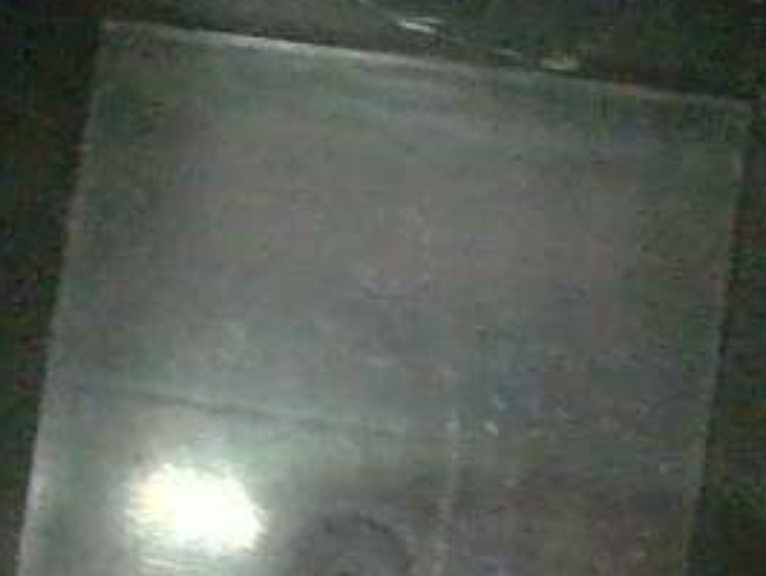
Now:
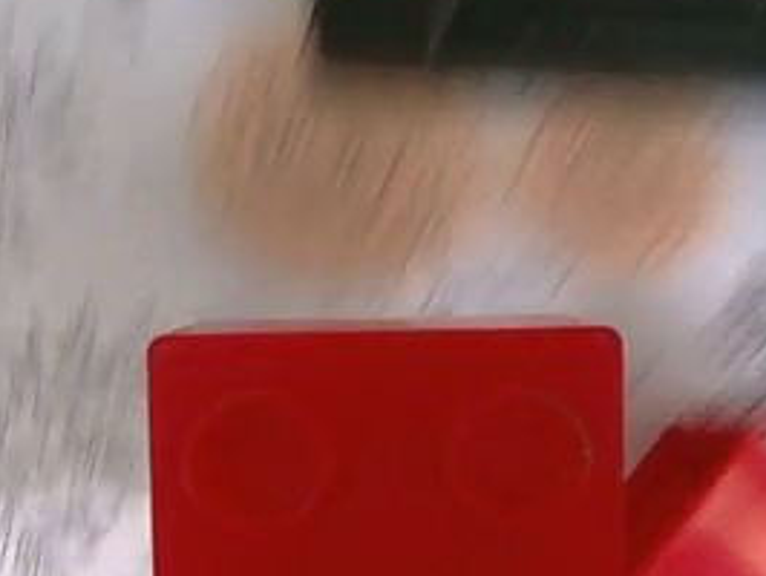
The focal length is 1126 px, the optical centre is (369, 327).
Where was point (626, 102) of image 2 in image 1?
out of view
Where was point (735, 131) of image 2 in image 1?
out of view
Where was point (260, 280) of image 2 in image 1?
out of view
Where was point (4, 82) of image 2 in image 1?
out of view
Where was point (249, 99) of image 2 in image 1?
out of view
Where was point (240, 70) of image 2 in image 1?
out of view
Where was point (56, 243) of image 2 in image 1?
out of view
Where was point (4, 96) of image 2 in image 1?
out of view
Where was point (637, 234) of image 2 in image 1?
out of view
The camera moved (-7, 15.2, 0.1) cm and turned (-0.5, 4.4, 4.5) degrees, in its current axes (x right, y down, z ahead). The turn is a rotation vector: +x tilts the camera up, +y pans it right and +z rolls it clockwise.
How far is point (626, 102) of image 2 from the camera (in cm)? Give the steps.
Same point in image 1: out of view, so can't triangulate
Depth by eye ≈ 16.3 cm
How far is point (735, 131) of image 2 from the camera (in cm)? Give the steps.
Same point in image 1: out of view, so can't triangulate
Depth by eye ≈ 16.3 cm
